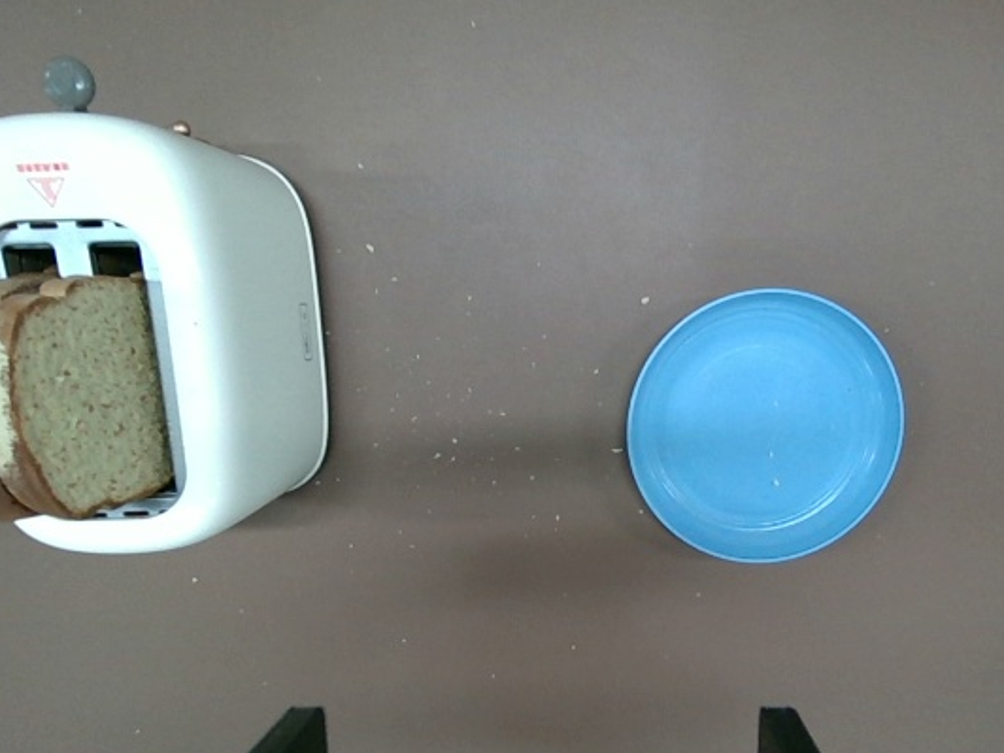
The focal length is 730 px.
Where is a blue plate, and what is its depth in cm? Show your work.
Pixel: (767, 404)
Edge pixels: (629, 425), (903, 425)
Apparent span = 903 - 629 = 274 px
True span ≈ 19.7 cm
Depth = focal length × true span / apparent span = 730 × 19.7 / 274 = 52.5 cm
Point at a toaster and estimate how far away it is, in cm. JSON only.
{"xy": [87, 193], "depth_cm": 34.6}
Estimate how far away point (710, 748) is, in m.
0.60
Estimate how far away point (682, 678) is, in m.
0.58
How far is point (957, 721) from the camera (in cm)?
59.6
